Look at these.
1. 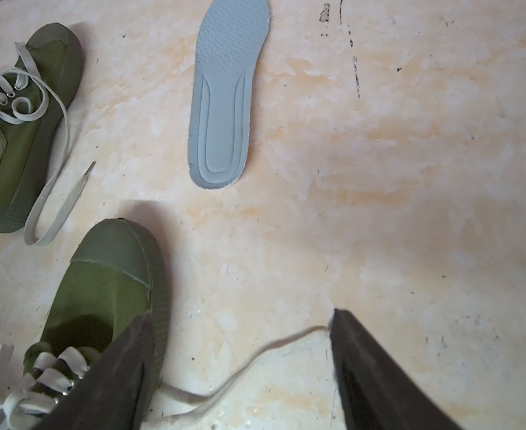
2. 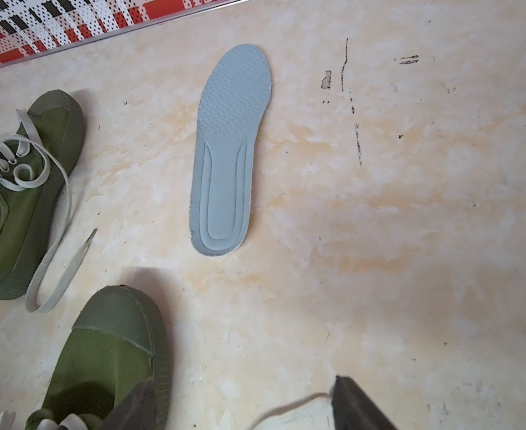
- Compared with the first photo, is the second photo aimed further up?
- Yes.
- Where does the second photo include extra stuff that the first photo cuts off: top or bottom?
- Top.
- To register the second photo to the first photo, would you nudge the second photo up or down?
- Up.
